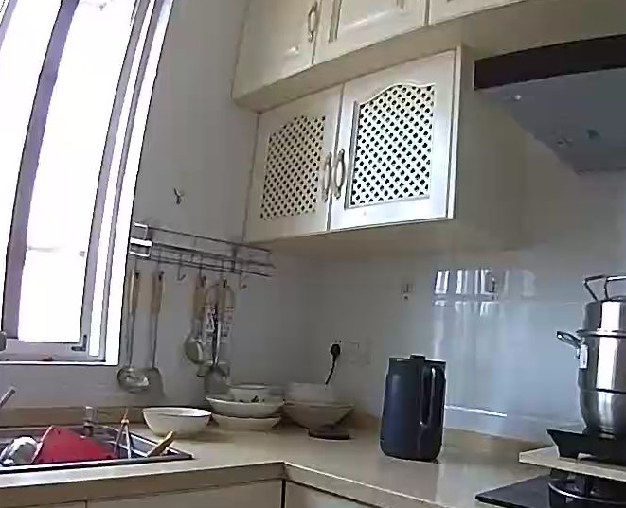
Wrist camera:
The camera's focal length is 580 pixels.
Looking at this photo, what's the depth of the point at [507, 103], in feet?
Around 3.6 ft.
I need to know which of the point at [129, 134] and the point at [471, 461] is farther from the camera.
The point at [129, 134].
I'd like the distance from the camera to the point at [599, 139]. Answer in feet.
Around 4.0 ft.
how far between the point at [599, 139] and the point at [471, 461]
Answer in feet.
Around 2.7 ft.
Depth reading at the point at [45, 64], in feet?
Around 5.0 ft.
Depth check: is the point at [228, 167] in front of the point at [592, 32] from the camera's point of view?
No.
